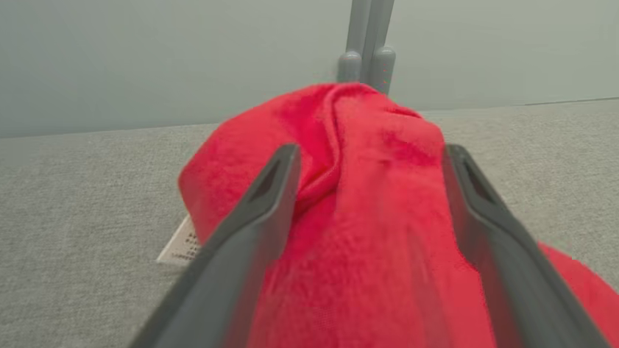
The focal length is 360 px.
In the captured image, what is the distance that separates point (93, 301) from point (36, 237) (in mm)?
50

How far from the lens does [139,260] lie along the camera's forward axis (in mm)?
185

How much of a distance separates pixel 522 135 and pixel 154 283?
10.00 inches

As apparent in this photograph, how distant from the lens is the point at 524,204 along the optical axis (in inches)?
8.22

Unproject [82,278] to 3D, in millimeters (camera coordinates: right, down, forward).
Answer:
(-102, 47, 180)

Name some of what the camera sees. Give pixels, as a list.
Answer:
- white label (179, 248)
- red cloth (368, 296)

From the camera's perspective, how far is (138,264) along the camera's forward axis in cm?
18.4

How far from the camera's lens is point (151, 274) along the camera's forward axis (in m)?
0.18

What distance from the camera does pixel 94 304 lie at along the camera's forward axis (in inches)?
6.80

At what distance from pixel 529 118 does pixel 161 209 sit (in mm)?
273

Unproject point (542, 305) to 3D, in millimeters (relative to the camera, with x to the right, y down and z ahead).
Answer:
(41, 23, 60)

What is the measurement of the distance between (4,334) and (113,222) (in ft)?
0.20

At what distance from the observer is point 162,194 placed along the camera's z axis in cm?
21.0

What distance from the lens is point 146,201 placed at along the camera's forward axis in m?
0.21

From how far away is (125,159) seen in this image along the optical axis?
22.9cm
